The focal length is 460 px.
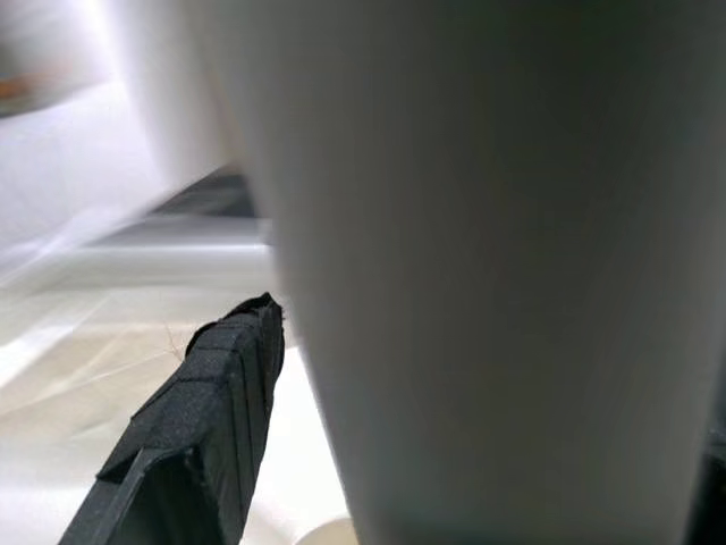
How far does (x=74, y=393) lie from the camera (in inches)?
12.23

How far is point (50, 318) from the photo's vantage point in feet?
1.324

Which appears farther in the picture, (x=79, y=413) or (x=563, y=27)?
(x=79, y=413)

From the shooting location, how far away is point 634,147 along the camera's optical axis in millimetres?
45

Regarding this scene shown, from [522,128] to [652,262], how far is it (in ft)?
0.074

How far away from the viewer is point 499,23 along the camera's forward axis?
0.042 m

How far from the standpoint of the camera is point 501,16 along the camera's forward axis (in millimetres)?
41

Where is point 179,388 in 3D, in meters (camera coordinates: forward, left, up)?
(0.067, 0.027, -0.018)

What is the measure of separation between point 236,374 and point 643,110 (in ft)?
0.208

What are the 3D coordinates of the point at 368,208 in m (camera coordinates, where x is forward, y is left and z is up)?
(0.052, -0.001, 0.007)

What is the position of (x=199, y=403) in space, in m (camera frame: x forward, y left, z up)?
(0.064, 0.023, -0.019)

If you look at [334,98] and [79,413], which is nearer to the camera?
[334,98]

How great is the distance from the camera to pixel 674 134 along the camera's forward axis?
4.6cm

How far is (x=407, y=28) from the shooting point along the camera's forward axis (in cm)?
4.3

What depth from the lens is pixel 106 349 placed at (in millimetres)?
349

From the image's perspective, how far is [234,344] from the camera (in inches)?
3.09

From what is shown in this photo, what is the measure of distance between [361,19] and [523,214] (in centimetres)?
2.5

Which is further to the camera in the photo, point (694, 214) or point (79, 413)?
point (79, 413)
